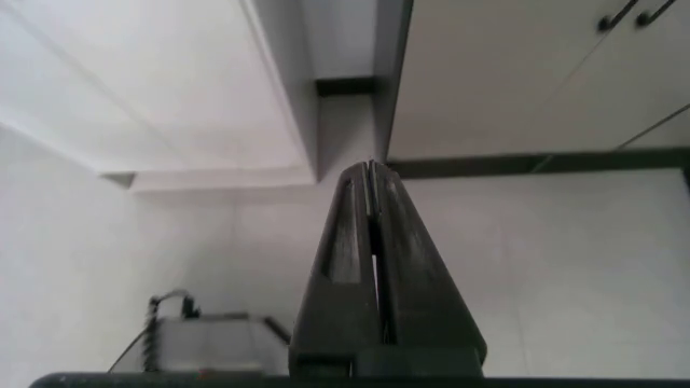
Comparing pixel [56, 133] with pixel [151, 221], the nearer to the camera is pixel [56, 133].
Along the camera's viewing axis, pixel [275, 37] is 58.0 centimetres out.
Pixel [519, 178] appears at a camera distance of 104.0 centimetres.
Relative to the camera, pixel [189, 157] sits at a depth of 95.4 centimetres.
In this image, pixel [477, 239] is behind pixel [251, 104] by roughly 32.4 centimetres.
